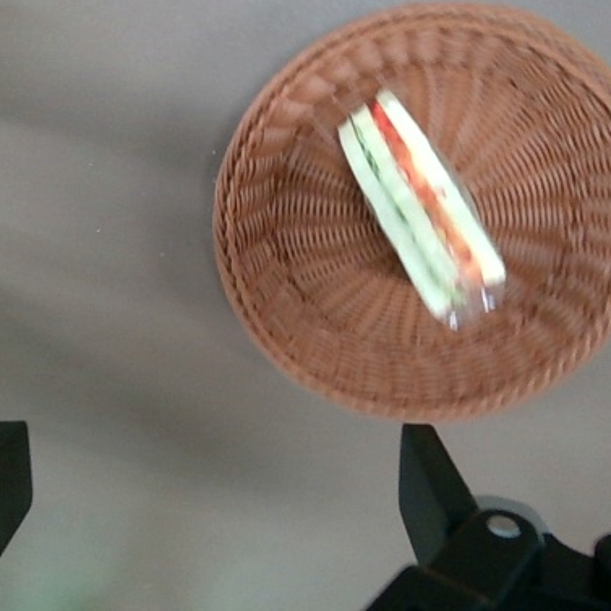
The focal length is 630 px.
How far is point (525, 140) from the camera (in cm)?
44.3
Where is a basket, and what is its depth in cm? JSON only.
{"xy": [279, 320], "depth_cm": 47.0}
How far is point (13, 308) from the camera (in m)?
0.522
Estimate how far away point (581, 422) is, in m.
0.519
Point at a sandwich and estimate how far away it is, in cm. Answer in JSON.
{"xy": [422, 209], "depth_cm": 37.9}
